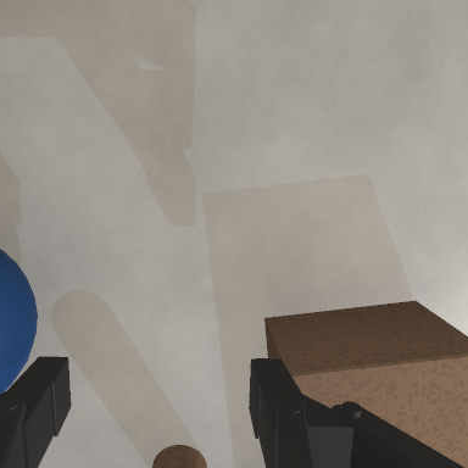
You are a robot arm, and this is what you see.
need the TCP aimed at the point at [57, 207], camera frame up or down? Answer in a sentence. The gripper should go up.
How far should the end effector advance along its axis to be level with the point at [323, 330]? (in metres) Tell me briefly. About 0.027 meters, forward only.
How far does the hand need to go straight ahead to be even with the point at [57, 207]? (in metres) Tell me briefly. 0.045 meters forward.
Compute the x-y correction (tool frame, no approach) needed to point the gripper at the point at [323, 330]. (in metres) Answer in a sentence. Jog 0.061 meters to the right and 0.006 meters up.
